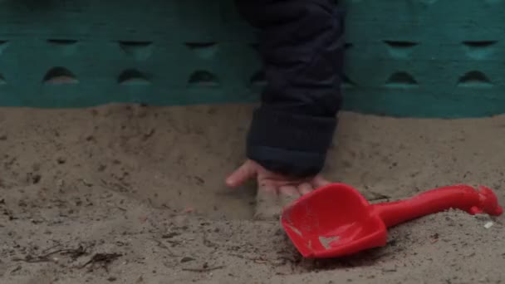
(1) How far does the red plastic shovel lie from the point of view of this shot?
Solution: approximately 104.5 cm
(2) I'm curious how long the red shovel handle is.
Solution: approximately 11.1 cm
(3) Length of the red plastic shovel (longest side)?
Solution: approximately 19.4 cm
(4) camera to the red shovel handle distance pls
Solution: approximately 106.0 cm
